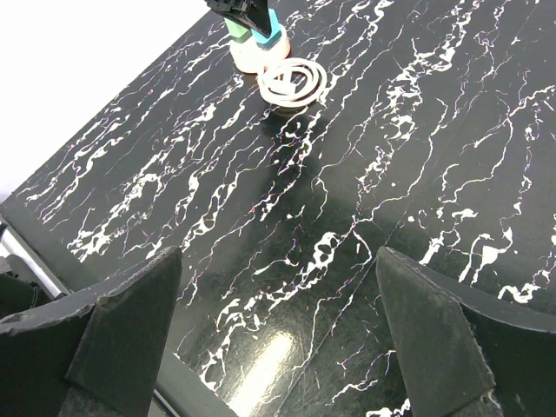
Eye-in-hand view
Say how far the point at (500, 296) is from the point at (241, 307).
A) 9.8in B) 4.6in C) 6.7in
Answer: A
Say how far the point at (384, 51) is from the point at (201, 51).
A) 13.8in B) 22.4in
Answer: A
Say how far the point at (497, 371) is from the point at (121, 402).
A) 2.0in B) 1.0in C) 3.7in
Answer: C
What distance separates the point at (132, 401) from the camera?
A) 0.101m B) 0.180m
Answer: A
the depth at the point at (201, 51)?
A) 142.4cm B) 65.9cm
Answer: B
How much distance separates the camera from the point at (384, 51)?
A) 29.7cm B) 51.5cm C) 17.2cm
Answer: B
